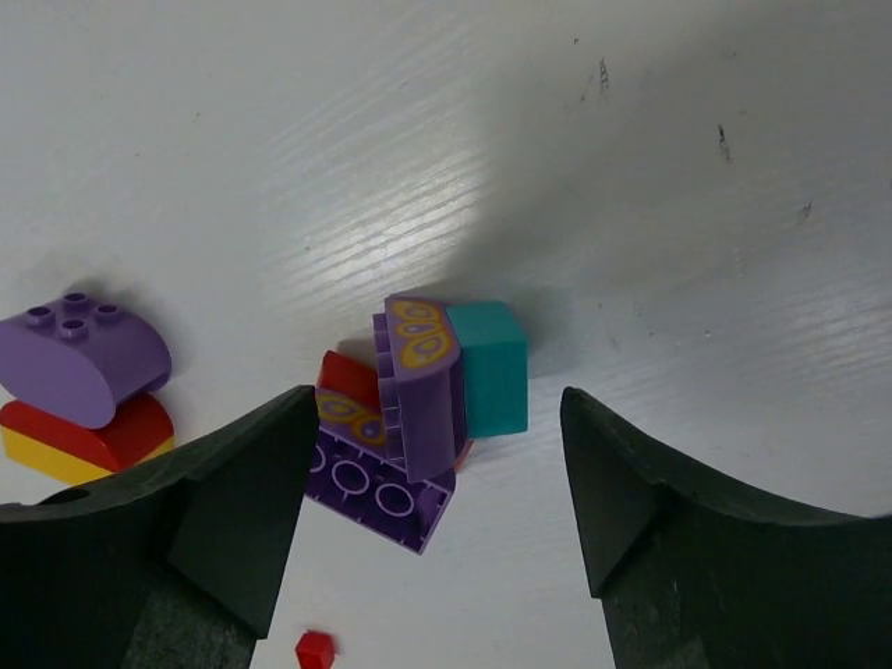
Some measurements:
Q1. Direction check: does moving the teal brick at pixel <491, 335> to the tiny red brick at pixel <314, 648> mean going left or right in the image? Format: JSON
A1. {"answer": "left"}

Q2. To bring the tiny red brick at pixel <314, 648> over to the teal brick at pixel <491, 335>, does the robot need to move it down or up in the image? Format: JSON
A2. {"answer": "up"}

Q3. If someone dragged the teal brick at pixel <491, 335> to the tiny red brick at pixel <314, 648>, would that drag bring the object closer to the camera or farther from it? Format: JSON
A3. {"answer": "farther"}

